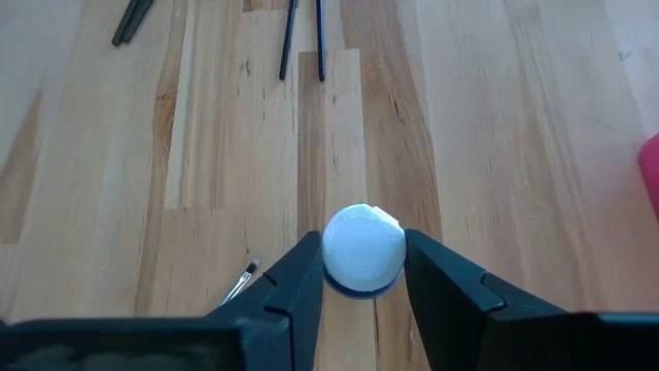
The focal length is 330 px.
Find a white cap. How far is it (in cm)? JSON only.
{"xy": [365, 245], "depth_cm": 10.1}
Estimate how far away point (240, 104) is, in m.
0.23
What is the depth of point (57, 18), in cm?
26.2
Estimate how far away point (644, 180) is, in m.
0.20
